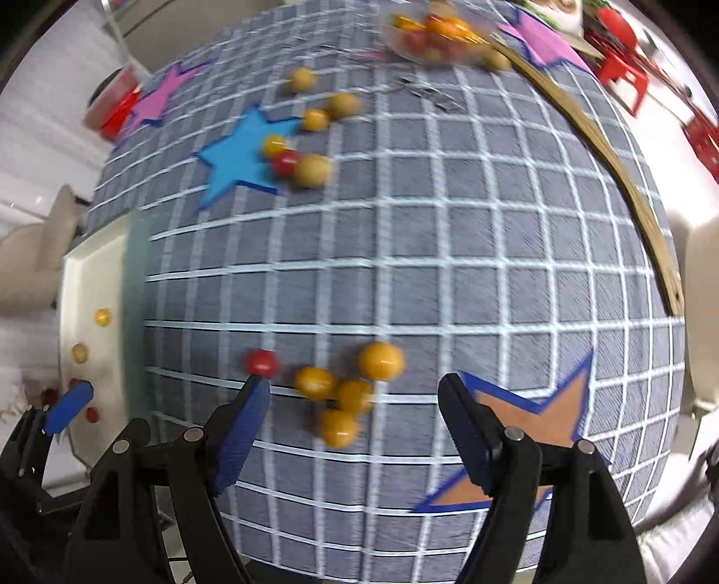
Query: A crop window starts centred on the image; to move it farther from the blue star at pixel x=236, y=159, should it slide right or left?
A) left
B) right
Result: B
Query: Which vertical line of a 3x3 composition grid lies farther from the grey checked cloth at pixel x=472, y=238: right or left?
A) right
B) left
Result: B
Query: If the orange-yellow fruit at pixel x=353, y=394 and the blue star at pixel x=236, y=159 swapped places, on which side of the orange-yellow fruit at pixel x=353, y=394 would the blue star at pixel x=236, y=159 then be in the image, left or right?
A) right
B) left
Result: A
